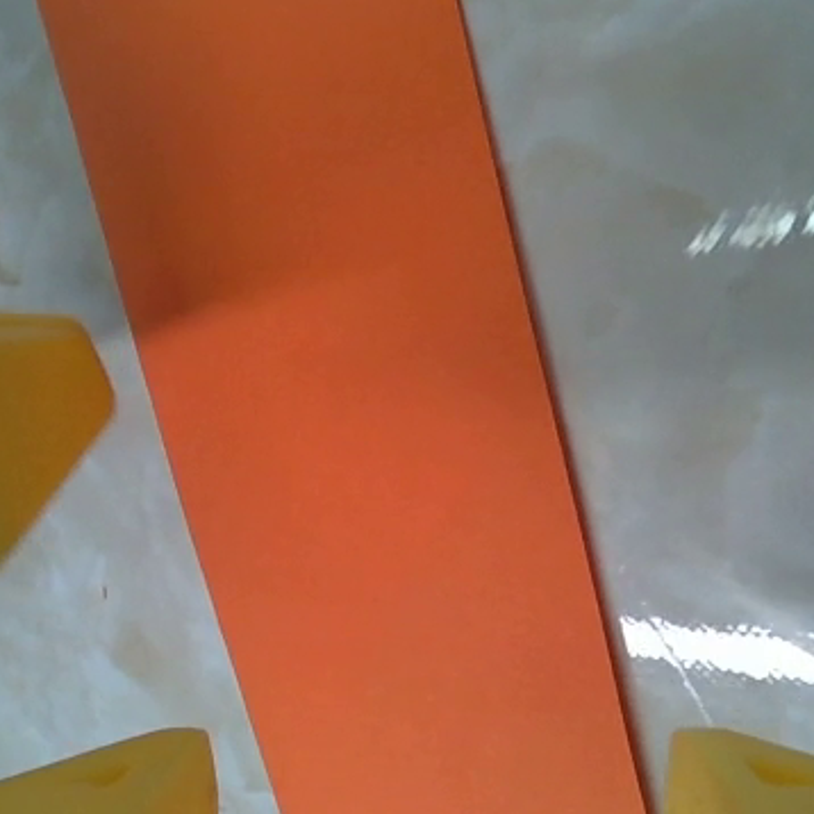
How far the fingers are from the orange sheet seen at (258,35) (meters)? A rough figure will do. Answer in a sentence.
Answer:
It measures 0.12 metres.
